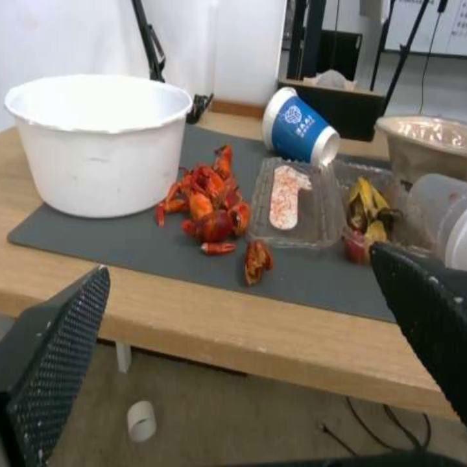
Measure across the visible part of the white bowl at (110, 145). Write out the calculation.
Real size ≈ 16.5 cm
Opposite edges: (23, 145), (181, 145)
Apparent size = 181 - 23 = 158 px
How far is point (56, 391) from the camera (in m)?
0.084
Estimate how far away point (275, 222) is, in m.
0.358
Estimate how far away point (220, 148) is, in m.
0.522
